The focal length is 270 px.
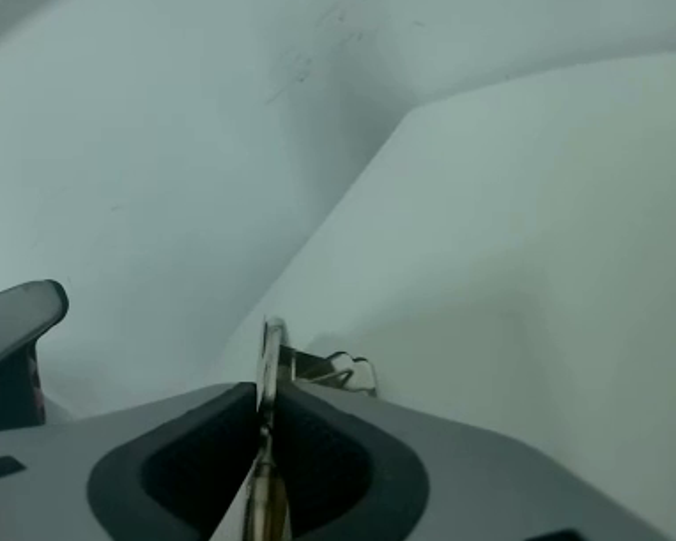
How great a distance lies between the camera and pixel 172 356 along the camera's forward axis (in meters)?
0.694

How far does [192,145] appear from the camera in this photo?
599 mm

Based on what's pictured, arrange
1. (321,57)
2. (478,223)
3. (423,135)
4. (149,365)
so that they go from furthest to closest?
(149,365)
(321,57)
(423,135)
(478,223)

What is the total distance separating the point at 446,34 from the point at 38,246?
924 millimetres

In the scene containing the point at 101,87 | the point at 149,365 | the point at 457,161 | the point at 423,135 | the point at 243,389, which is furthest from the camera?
the point at 149,365

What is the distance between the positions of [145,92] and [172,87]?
76 mm

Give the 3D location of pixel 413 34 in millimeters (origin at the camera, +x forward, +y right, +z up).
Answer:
(279, 114, 298)

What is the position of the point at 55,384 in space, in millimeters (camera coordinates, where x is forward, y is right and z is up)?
(482, -794, -368)

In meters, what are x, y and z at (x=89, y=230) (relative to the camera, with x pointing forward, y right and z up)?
(0.483, -0.617, 0.093)

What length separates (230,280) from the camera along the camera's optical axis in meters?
0.758

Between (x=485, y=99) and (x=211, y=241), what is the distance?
27.31 inches

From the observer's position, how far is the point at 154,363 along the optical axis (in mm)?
664

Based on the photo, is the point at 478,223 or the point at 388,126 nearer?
the point at 478,223

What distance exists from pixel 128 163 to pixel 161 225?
0.191 m

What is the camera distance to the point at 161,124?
0.541 metres

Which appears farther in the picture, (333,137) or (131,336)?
(131,336)

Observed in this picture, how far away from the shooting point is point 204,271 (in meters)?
0.701

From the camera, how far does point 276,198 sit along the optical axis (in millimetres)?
787

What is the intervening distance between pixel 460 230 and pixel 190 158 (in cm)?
68.1

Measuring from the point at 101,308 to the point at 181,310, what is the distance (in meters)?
0.227

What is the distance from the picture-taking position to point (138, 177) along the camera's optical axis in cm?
53.8

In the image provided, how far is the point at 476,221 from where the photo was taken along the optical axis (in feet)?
0.702

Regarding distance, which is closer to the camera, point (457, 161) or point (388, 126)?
point (457, 161)
